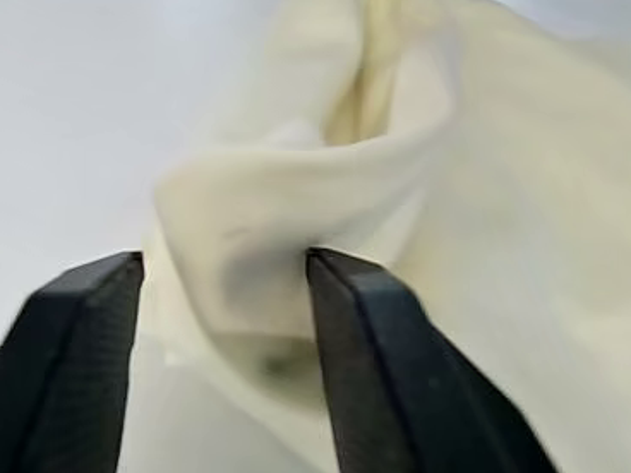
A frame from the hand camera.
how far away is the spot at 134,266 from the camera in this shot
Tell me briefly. Relative to the camera, the spot at 134,266 sits at a depth of 7.6 cm.
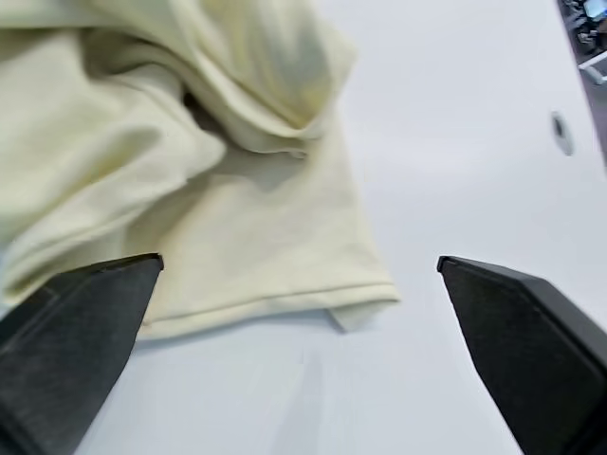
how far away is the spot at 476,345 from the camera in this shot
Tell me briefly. Relative to the camera, the spot at 476,345 sits at a depth of 7.7 cm.
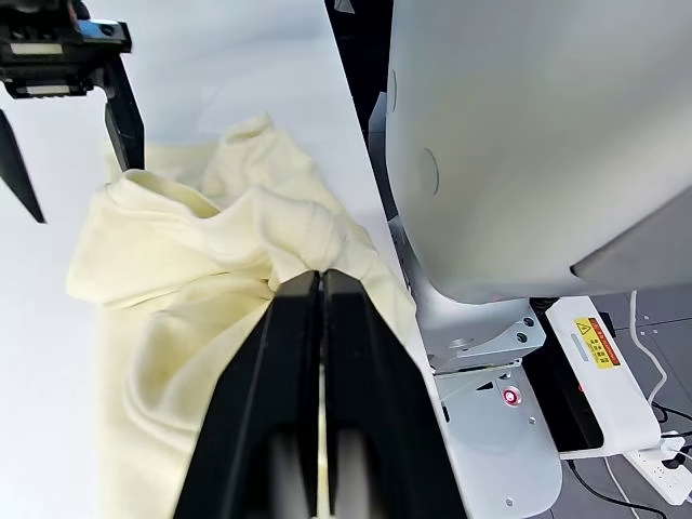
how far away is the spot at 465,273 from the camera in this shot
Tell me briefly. Relative to the camera, the spot at 465,273 sits at a depth of 15.5 cm.
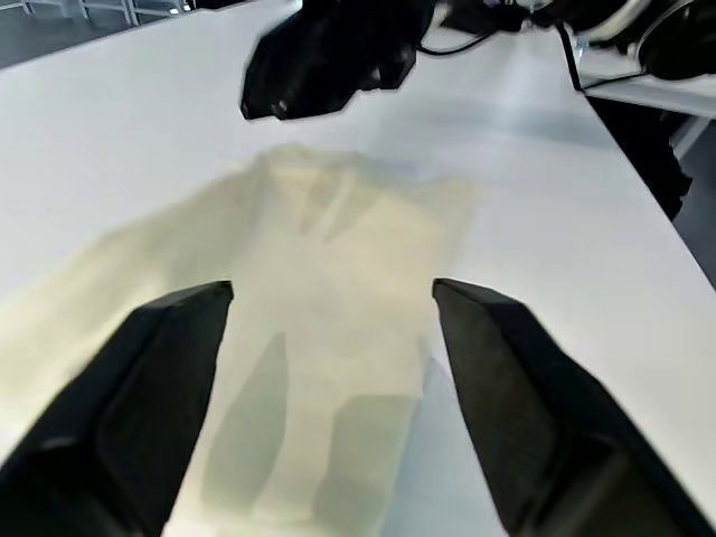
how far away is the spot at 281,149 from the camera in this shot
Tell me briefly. Relative to the camera, the spot at 281,149 sits at a depth of 31.4 cm.
